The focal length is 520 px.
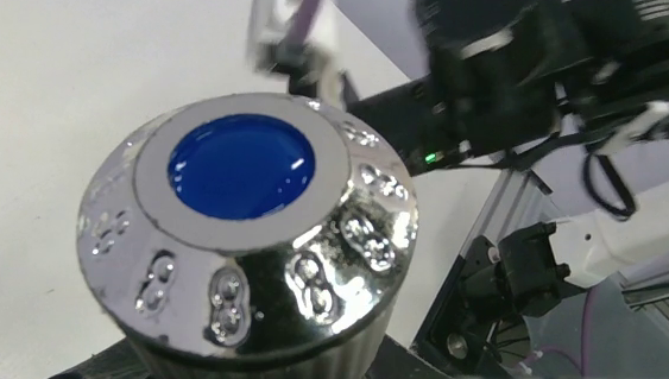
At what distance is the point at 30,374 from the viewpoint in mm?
363

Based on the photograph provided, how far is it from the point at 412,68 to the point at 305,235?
82.8 centimetres

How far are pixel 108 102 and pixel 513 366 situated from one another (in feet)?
1.82

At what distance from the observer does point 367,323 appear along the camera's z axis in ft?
0.20

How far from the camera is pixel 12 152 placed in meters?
0.44

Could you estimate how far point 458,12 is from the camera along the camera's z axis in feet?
0.80

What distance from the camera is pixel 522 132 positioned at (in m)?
0.30

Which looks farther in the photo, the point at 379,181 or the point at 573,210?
the point at 573,210

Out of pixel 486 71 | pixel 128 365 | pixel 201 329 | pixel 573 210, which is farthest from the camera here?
pixel 573 210

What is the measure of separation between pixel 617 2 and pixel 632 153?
0.57 meters

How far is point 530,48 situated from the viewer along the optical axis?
0.840 feet

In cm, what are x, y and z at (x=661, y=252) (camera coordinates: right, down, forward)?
(29.4, 5.8, 48.5)

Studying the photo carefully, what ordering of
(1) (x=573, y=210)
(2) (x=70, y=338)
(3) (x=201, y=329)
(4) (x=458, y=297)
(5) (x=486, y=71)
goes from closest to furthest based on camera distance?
(3) (x=201, y=329)
(5) (x=486, y=71)
(2) (x=70, y=338)
(4) (x=458, y=297)
(1) (x=573, y=210)

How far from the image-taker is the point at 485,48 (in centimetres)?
24.7

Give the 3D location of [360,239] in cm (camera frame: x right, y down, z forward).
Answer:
(0.3, 0.6, 6.3)

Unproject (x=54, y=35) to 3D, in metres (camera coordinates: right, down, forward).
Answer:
(-0.291, -0.160, 0.520)

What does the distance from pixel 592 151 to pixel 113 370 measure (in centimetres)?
29.1

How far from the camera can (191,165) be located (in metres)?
0.07

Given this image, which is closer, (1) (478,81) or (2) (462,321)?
(1) (478,81)

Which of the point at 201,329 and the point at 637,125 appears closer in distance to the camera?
the point at 201,329

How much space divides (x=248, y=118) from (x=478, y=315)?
60.9 cm

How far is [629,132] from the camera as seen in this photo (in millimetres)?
280

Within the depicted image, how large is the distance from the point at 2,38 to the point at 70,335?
305 millimetres
